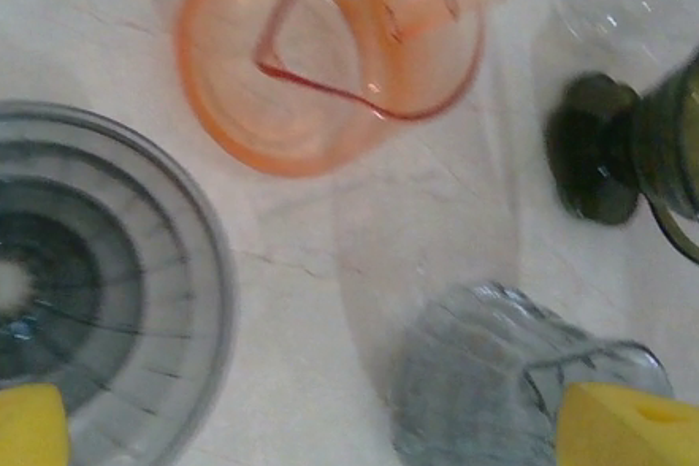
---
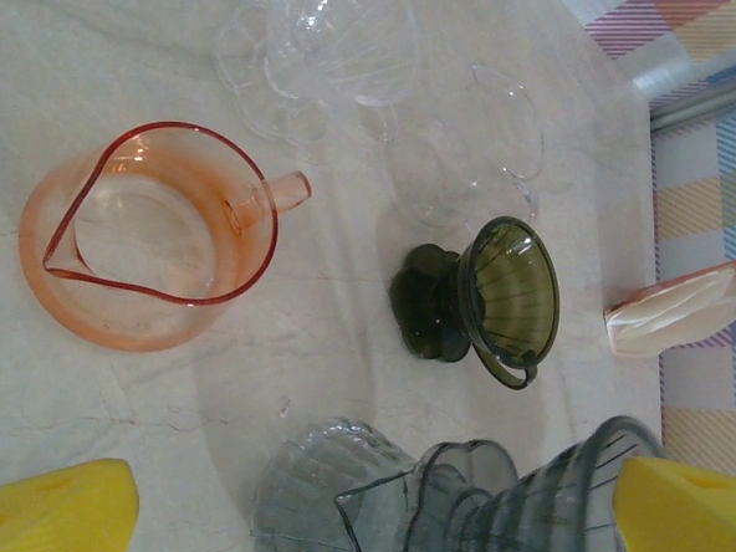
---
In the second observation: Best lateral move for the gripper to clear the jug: right.
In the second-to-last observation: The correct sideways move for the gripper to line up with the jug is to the right.
